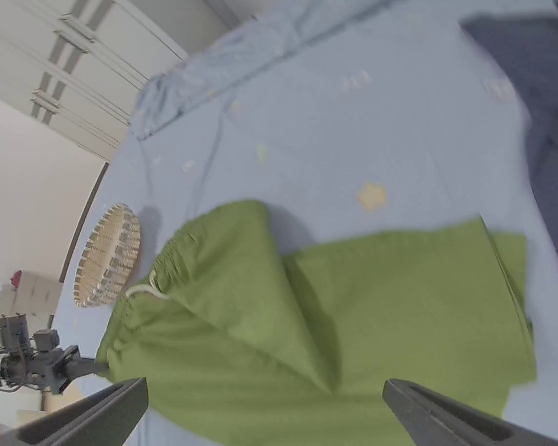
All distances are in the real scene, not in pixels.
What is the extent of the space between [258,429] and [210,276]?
0.189 metres

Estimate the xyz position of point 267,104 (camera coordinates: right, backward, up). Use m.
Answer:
(-0.022, -0.507, 0.246)

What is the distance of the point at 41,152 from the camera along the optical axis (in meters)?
2.443

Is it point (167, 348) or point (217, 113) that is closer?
point (167, 348)

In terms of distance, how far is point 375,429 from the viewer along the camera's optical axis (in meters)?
0.168

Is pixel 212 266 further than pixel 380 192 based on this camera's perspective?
Yes

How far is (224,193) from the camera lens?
17.43 inches

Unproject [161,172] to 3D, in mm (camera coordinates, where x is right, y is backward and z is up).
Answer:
(-321, -661, 148)

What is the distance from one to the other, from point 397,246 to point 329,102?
285mm

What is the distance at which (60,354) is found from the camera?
0.284 meters

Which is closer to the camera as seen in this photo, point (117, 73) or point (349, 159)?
point (349, 159)

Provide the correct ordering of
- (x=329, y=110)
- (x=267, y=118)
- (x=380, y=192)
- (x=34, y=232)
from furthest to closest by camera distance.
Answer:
1. (x=34, y=232)
2. (x=267, y=118)
3. (x=329, y=110)
4. (x=380, y=192)

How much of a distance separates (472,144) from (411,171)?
0.080 meters

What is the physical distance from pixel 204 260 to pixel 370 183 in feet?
0.780

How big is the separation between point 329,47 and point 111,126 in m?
1.844

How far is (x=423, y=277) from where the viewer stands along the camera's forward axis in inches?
8.01

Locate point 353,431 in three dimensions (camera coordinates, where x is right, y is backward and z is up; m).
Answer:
(0.070, -0.175, -0.181)

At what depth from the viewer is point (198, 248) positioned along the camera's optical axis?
0.355 m

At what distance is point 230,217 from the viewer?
344 mm

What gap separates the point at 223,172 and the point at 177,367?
345mm

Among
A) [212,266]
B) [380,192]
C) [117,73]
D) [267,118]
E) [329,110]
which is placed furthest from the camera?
[117,73]

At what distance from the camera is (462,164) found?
0.802 feet

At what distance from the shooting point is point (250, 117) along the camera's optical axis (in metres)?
0.522
